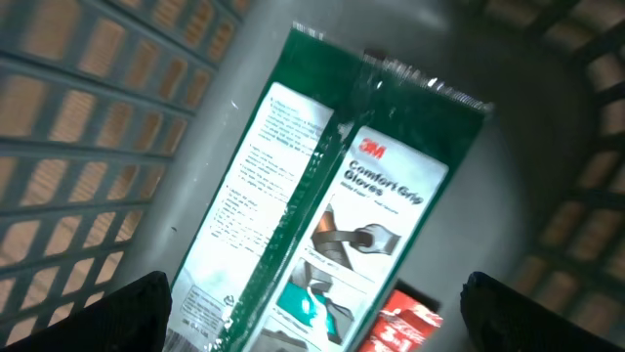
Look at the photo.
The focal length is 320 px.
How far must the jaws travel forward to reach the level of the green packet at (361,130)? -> 128 mm more.
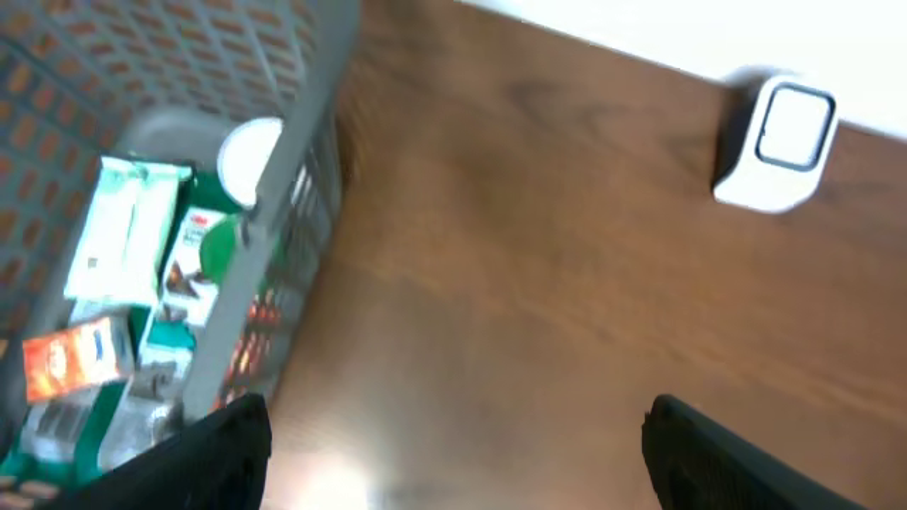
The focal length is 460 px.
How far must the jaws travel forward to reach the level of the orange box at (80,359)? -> 233 mm more.
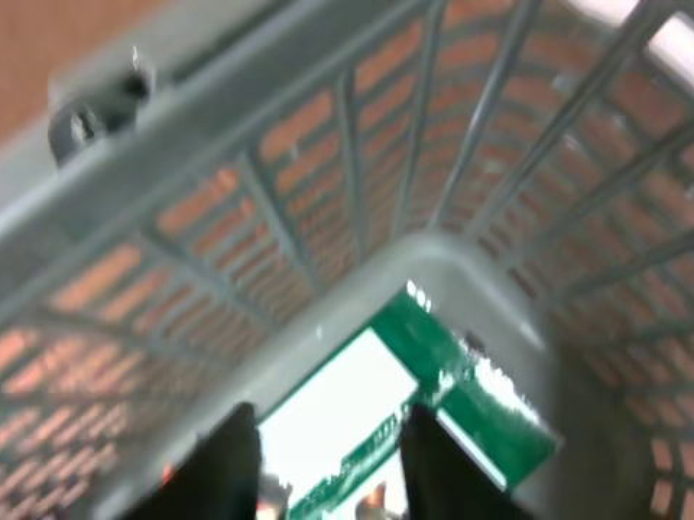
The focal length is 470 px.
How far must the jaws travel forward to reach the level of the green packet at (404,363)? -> 185 mm more.
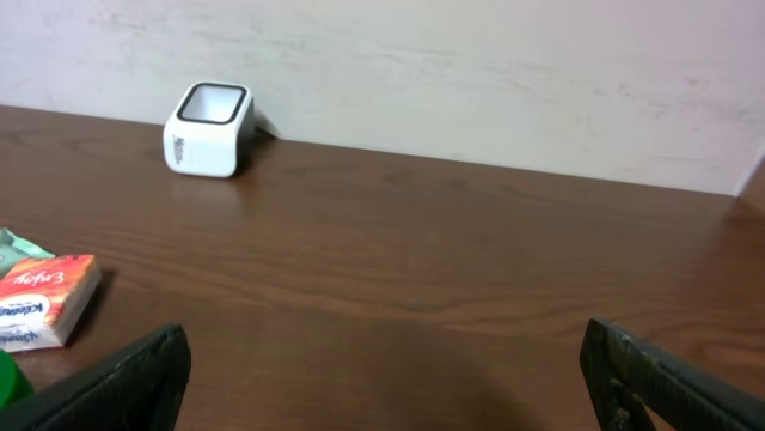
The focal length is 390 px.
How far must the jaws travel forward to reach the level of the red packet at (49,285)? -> 150 mm more.
